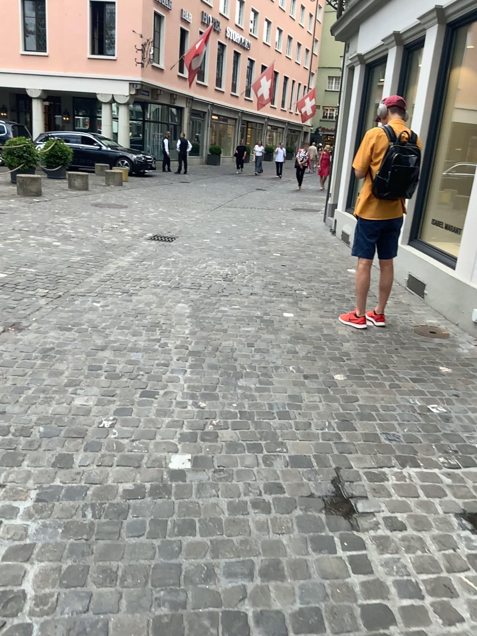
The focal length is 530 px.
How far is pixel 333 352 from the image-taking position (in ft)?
11.9

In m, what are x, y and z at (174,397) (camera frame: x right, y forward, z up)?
(-0.34, 2.86, -0.47)

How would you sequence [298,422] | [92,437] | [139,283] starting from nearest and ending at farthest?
[92,437], [298,422], [139,283]

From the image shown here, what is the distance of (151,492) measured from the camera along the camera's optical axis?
2088 millimetres

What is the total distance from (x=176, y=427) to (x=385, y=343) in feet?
6.34

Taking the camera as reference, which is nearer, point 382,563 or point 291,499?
point 382,563

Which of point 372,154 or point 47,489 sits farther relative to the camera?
point 372,154

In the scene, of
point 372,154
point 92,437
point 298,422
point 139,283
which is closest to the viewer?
point 92,437

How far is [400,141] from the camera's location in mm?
3727

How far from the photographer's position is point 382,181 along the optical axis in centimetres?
379

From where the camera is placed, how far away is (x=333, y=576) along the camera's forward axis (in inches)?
67.2

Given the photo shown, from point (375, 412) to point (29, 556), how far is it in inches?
70.7

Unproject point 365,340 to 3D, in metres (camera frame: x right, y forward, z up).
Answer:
(0.94, 3.91, -0.22)

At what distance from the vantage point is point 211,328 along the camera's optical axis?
3.98m

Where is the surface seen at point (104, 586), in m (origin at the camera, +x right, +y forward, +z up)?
(-0.41, 1.63, -0.85)

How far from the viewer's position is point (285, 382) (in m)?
3.12

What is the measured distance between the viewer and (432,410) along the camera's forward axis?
2883mm

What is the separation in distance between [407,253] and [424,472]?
2919 millimetres

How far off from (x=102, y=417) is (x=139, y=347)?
94 centimetres

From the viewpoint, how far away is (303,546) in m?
1.84

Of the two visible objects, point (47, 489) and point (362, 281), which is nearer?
point (47, 489)

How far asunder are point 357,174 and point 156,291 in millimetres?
2048

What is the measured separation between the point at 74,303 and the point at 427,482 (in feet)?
10.0
